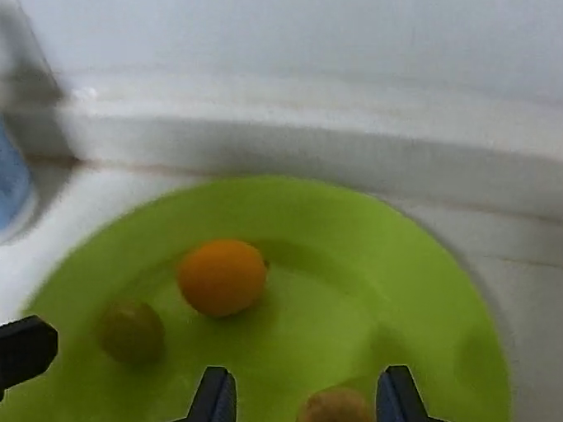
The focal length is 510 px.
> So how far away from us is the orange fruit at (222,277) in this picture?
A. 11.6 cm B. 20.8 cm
B
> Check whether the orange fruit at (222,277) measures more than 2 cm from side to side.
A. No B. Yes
B
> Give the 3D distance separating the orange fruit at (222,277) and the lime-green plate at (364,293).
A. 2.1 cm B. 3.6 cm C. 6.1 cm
C
